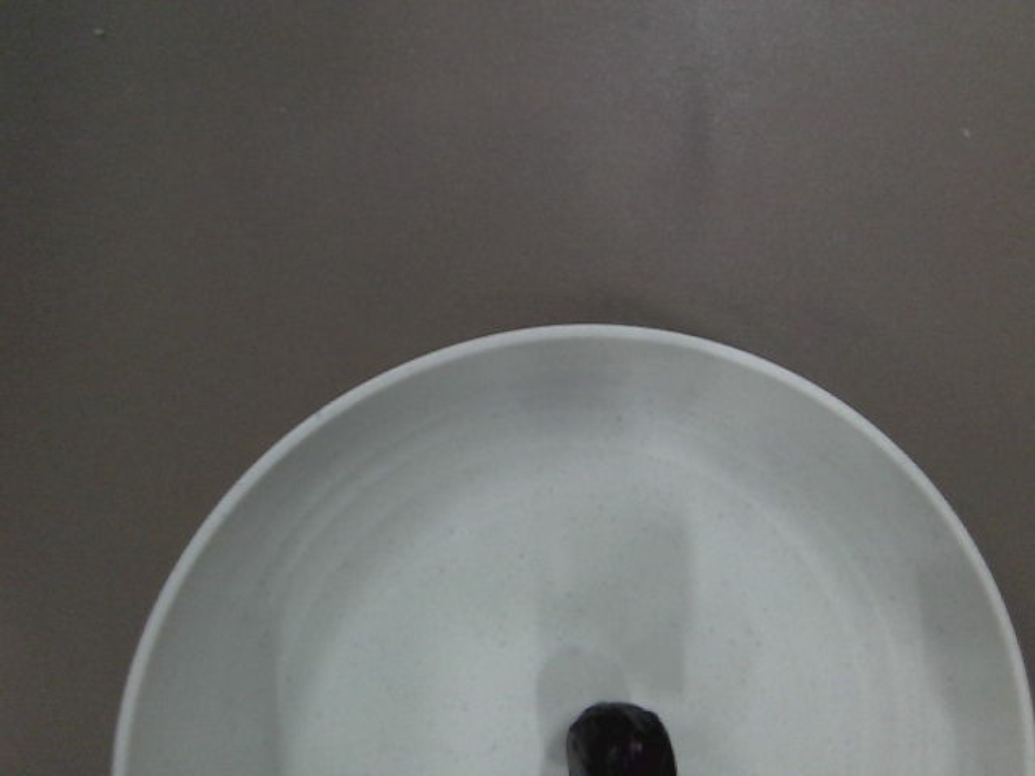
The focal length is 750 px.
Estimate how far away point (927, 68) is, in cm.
20.2
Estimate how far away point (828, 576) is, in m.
0.187
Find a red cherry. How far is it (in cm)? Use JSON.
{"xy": [618, 744], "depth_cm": 16.6}
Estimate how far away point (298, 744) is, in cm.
17.8
